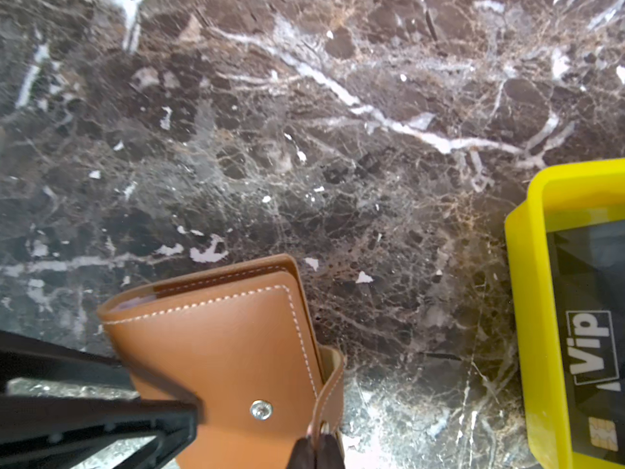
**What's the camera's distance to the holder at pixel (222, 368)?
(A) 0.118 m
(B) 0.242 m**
(A)

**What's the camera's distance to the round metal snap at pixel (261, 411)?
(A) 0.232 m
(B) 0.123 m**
(B)

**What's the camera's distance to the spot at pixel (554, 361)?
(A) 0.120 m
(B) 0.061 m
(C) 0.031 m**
(A)

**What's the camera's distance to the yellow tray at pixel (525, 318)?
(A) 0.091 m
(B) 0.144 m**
(B)

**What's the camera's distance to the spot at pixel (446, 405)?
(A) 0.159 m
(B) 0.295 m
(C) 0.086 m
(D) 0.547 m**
(A)

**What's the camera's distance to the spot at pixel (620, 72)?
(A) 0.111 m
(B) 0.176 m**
(B)

